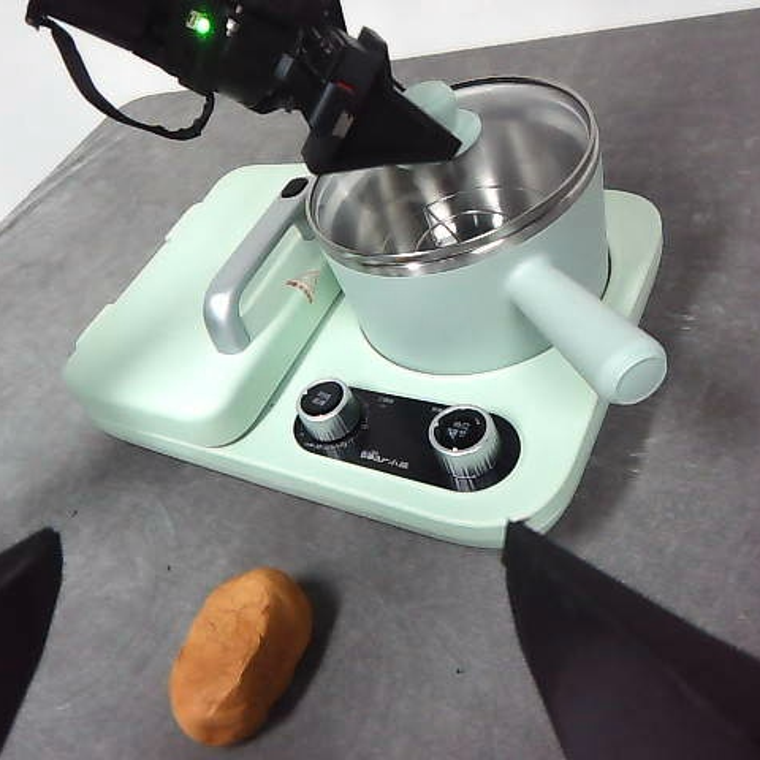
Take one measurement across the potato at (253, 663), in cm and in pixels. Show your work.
Physical span ≈ 5.8 cm
Edge pixels: (190, 631), (289, 681)
Span in the image = sqrt((289 - 190)^2 + (681 - 631)^2) = 111 px
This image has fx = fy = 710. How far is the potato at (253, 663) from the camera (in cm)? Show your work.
Distance from the camera = focal length * physical span / span in the image = 710 * 5.8 / 111 = 37.1 cm
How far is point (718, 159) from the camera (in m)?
0.52
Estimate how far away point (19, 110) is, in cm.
122.3
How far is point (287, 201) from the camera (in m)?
0.47
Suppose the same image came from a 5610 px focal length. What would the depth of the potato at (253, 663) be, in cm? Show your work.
Distance from the camera = focal length * physical span / span in the image = 5610 * 5.8 / 111 = 293.1 cm
